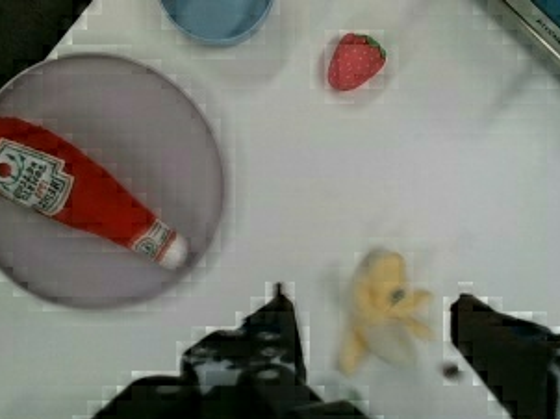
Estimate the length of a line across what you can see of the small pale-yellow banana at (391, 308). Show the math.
Physical size ≈ 10.8 cm
Opposite edges: (382, 361), (401, 255)
Apparent size = √((401 − 382)² + (361 − 255)²) = 108 px
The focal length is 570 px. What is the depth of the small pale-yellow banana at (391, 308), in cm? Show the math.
Distance = focal length × physical size / apparent size = 570 × 10.8 / 108 = 57.0 cm
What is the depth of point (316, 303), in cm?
57.4
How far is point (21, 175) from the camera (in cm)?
50.7
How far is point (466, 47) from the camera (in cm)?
57.7
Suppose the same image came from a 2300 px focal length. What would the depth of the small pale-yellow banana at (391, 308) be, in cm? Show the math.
Distance = focal length × physical size / apparent size = 2300 × 10.8 / 108 = 230.0 cm
